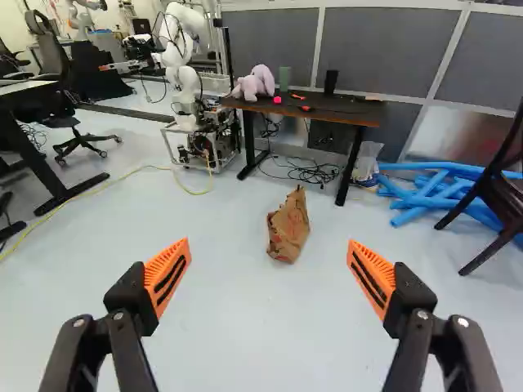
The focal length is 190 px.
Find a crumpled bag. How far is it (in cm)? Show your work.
Pixel: (288, 227)
Edge pixels: (288, 194), (288, 263)
Apparent size = 263 - 194 = 69 px
Physical size ≈ 37.5 cm
Distance = focal length × physical size / apparent size = 190 × 37.5 / 69 = 103.3 cm
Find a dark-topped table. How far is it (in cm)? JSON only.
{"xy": [359, 113], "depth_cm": 115.8}
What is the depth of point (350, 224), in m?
1.333
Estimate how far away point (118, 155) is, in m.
2.086
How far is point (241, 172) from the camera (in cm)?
177.1
